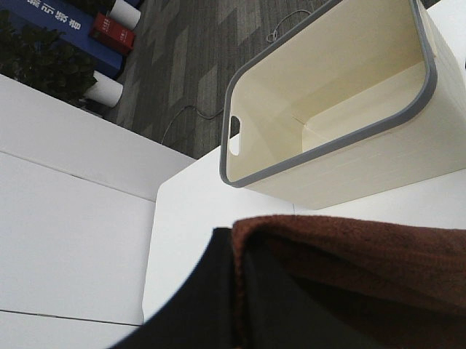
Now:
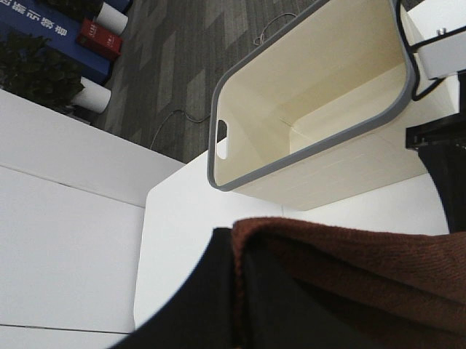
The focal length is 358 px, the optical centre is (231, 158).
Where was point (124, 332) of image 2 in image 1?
[132, 324]
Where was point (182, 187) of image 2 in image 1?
[192, 183]
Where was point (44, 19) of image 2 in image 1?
[58, 12]
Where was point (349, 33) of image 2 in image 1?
[366, 31]
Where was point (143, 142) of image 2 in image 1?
[154, 137]
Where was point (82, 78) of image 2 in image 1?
[95, 72]
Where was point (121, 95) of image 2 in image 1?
[133, 90]
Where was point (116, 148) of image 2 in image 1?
[127, 142]
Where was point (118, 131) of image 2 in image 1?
[129, 126]
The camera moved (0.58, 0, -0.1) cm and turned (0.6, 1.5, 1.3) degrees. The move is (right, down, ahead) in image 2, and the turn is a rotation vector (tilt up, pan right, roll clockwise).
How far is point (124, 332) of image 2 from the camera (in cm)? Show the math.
Same point in image 1: (132, 324)
Lens distortion: small
With the camera's turn undone = (132, 324) rotated by (-0.6, -1.5, -1.3) degrees = (125, 332)
Shift in x = 125 − 124 = 1 px, too small to triangulate
Depth ≈ 103.4 cm
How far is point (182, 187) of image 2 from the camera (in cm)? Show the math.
Same point in image 1: (192, 183)
Lens distortion: small
With the camera's turn undone = (192, 183) rotated by (-0.6, -1.5, -1.3) degrees = (183, 188)
Shift in x = 183 − 182 = 1 px, too small to triangulate
Depth ≈ 109.3 cm
